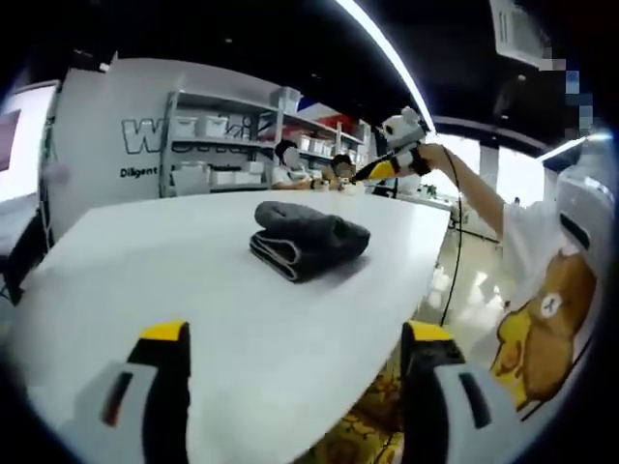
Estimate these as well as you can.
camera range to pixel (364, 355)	163 mm
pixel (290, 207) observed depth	403 mm
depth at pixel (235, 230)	497 mm
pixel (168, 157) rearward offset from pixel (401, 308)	1409 mm
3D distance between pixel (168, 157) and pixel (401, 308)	2248 mm
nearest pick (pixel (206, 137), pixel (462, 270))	pixel (206, 137)
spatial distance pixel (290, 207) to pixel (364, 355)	305 mm
